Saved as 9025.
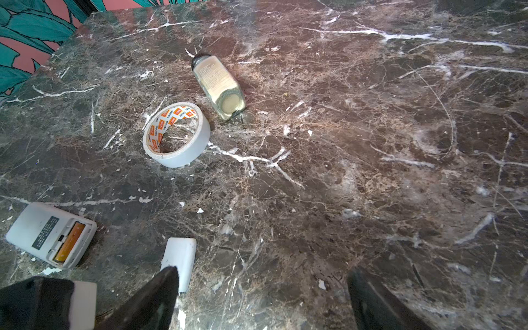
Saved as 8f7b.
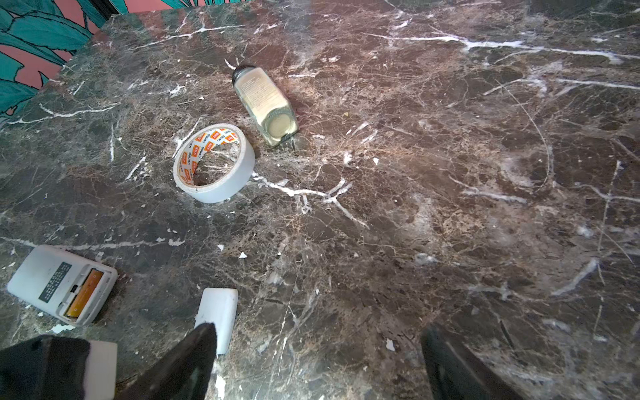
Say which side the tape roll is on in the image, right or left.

left

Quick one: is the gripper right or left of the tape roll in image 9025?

right

